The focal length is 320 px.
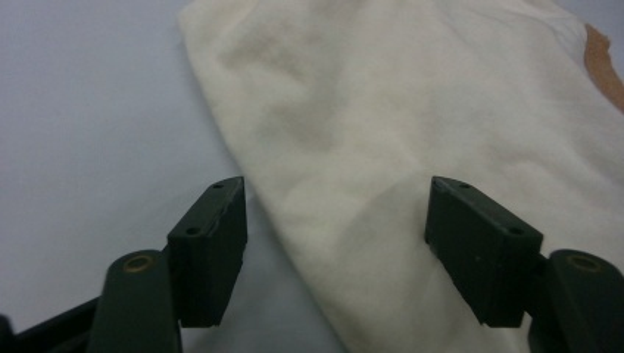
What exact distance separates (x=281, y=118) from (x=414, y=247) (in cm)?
5.8

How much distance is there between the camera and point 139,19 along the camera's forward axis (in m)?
0.136

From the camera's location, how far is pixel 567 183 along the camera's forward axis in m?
0.093

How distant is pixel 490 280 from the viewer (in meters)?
0.065

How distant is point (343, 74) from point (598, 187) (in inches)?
3.52

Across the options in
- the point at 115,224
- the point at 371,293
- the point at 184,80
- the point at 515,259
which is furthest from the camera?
the point at 184,80

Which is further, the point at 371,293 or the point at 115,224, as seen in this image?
the point at 115,224

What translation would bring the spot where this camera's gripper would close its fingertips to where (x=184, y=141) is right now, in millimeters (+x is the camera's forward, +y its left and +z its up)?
(4, 56, 20)

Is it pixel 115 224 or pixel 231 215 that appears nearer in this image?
pixel 231 215

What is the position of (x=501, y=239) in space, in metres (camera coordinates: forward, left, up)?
(0.062, -0.037, -0.012)

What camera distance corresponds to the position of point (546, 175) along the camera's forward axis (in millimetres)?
92

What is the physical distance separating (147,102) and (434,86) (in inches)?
4.22

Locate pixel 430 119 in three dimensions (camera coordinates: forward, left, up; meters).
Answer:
(0.110, -0.041, 0.020)

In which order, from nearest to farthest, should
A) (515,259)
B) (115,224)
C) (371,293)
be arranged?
(515,259) → (371,293) → (115,224)

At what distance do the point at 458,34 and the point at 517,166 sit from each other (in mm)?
63

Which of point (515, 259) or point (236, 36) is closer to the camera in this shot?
point (515, 259)

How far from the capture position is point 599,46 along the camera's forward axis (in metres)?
0.132

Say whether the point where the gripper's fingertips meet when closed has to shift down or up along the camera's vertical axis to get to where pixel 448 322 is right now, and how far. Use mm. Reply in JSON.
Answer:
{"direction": "down", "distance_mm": 31}

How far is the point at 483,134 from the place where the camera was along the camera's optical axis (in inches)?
3.89

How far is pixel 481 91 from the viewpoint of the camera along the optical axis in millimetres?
111

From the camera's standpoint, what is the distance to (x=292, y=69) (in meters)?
0.116

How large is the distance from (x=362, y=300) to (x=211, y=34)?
0.115 m

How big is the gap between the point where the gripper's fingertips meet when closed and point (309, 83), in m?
0.042

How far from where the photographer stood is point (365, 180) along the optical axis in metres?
0.096

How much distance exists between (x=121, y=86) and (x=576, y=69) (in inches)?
6.82

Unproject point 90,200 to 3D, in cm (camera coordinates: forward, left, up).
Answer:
(10.7, 7.5, -0.8)

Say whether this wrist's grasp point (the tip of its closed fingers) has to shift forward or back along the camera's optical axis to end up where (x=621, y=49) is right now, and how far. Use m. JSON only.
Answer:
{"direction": "forward", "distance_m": 0.038}
